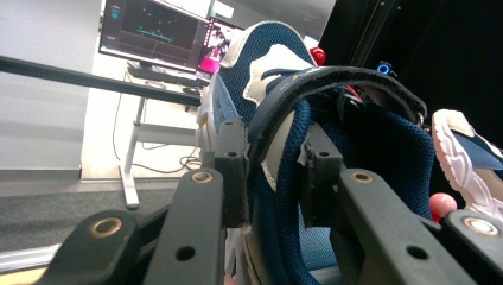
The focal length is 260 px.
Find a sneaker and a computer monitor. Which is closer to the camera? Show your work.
Sneaker: at (470, 158), depth ≈ 34.7 cm
Computer monitor: at (152, 32), depth ≈ 145.4 cm
Comparison: 34.7 < 145.4
Closer: sneaker
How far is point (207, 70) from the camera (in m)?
1.828
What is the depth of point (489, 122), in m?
1.110
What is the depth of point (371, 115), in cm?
11.2
